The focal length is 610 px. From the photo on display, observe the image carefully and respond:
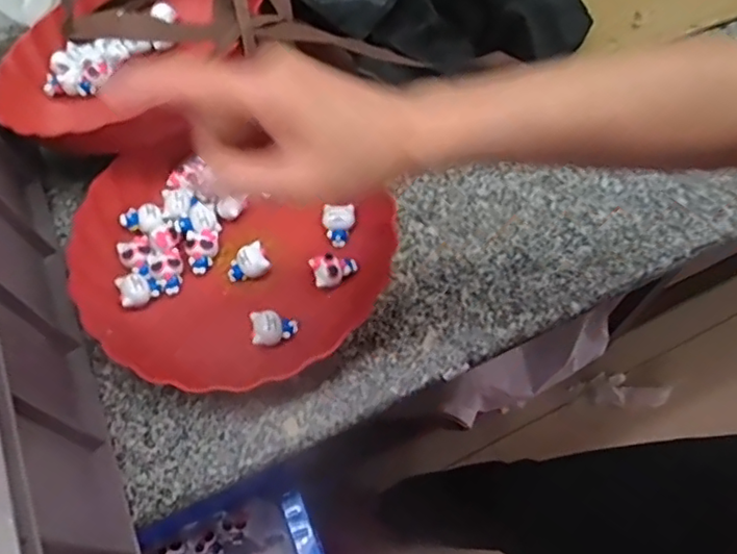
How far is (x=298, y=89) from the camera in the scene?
0.274 meters

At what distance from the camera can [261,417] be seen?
1.487 ft

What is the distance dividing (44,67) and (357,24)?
0.296 m

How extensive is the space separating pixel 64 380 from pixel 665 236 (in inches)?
19.23

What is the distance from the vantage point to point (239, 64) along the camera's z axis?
27.4 centimetres

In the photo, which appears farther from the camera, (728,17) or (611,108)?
(728,17)

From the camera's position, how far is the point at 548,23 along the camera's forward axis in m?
0.554

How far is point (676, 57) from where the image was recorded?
290 mm

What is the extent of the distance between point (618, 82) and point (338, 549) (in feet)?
3.134

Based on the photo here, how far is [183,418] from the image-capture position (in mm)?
455

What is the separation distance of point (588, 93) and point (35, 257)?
43.0 cm

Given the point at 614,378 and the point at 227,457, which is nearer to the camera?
the point at 227,457

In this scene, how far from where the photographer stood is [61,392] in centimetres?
45.4

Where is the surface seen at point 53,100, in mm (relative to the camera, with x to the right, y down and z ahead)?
(-288, -162, 561)

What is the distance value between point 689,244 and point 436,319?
0.716 feet

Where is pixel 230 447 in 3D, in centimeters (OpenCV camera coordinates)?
(-10.0, 12.3, 44.4)

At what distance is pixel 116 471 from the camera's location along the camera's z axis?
434 mm

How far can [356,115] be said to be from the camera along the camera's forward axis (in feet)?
0.924

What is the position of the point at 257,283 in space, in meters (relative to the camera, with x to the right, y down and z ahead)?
(-0.090, 0.005, 0.498)

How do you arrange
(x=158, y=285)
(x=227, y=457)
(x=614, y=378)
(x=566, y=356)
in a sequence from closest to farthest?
(x=227, y=457)
(x=158, y=285)
(x=566, y=356)
(x=614, y=378)

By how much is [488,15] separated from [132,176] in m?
0.334

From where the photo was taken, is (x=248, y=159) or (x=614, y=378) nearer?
(x=248, y=159)

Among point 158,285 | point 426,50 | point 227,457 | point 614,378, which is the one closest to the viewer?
point 227,457
